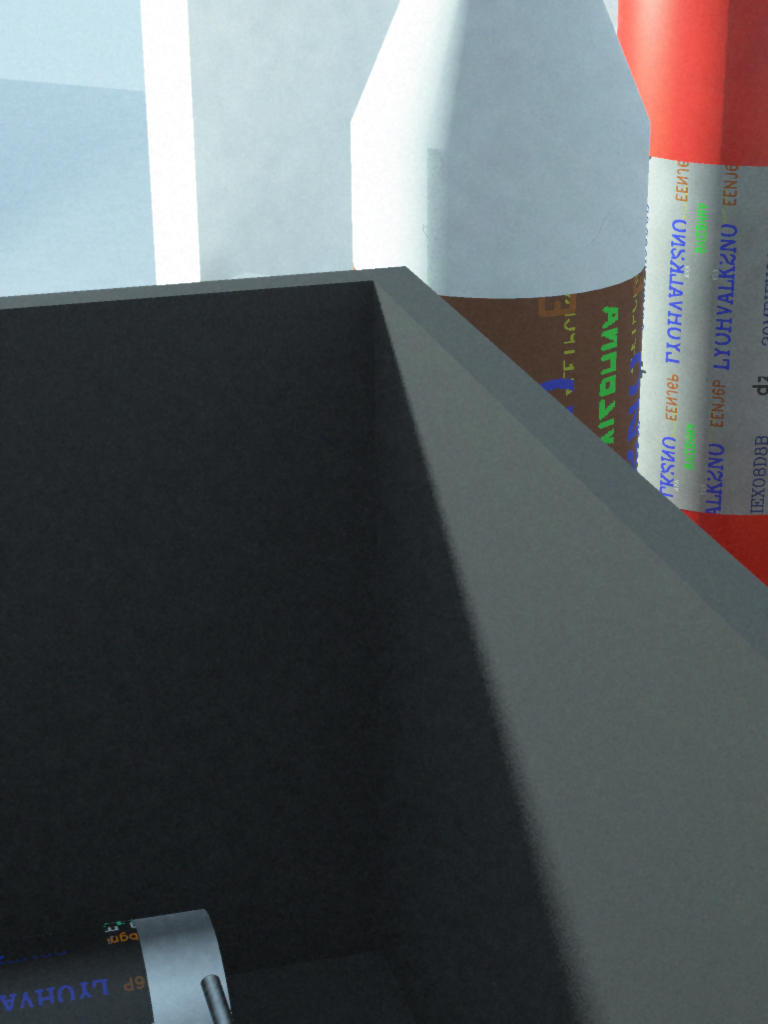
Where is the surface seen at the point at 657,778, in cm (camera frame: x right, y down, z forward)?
(3.9, 3.8, 26.6)

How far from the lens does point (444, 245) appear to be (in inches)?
17.94

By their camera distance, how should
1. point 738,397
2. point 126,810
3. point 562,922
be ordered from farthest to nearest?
1. point 738,397
2. point 126,810
3. point 562,922

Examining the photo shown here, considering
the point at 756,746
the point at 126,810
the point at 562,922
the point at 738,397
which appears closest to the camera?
the point at 756,746

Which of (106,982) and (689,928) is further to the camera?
(106,982)

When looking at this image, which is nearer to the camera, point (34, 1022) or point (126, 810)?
point (34, 1022)

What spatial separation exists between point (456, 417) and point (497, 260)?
0.383 ft

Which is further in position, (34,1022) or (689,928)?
(34,1022)

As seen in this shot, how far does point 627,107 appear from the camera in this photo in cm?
45.9

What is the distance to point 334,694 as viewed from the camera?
1.409 ft

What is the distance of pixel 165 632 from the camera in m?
0.41

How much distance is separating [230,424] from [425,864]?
103 mm

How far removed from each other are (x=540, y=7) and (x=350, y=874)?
211 mm

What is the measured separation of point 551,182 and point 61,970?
21.3cm

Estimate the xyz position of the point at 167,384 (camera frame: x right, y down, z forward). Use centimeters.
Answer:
(-4.5, -2.7, 39.3)

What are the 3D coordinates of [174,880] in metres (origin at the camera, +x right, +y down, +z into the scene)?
(-0.048, 0.085, 0.436)

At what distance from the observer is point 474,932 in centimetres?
37.2

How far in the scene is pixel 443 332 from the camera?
359mm

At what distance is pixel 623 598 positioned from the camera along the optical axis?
0.27 meters

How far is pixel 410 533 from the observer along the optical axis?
38.8 cm

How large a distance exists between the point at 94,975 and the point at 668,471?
1.030 ft

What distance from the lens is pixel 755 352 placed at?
1.965 feet

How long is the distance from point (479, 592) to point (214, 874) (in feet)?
0.43
